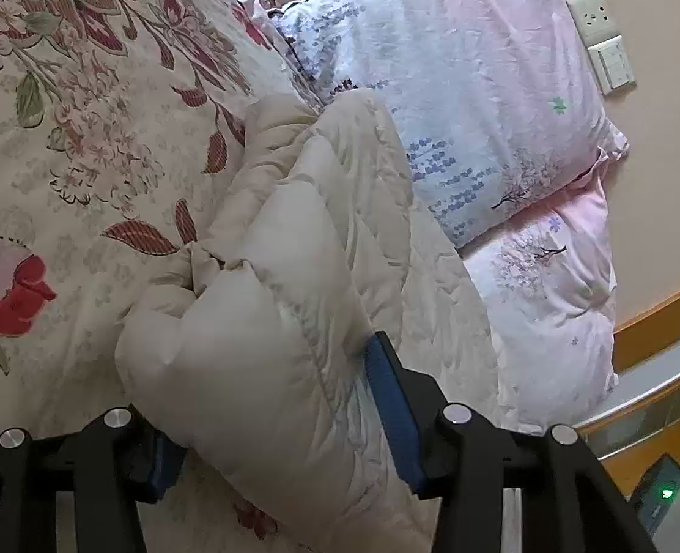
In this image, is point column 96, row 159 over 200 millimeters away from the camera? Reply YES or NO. NO
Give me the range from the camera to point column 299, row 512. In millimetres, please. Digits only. 100
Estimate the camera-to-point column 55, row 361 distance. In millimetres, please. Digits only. 87
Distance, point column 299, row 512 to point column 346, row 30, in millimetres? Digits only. 429
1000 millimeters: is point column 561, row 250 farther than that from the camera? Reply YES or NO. NO
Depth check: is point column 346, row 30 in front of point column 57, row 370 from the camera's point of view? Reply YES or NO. NO
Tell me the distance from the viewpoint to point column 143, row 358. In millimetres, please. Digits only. 73
